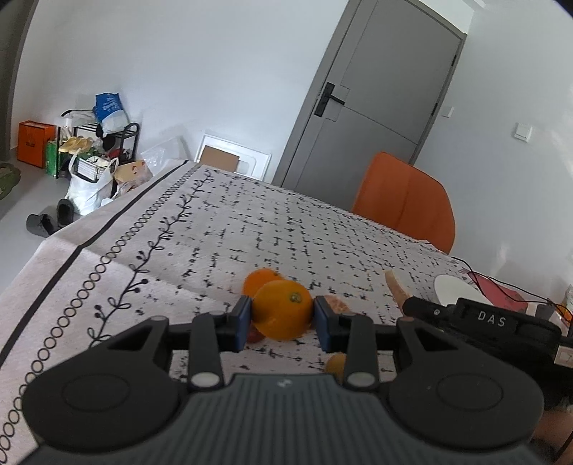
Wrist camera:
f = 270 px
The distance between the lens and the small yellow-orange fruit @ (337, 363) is 0.19m.
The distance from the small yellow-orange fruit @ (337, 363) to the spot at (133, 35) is 2.08m.
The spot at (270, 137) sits 1.65m from the camera.
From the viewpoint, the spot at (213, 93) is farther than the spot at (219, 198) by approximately 1.07m.
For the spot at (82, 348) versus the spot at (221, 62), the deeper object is the spot at (221, 62).
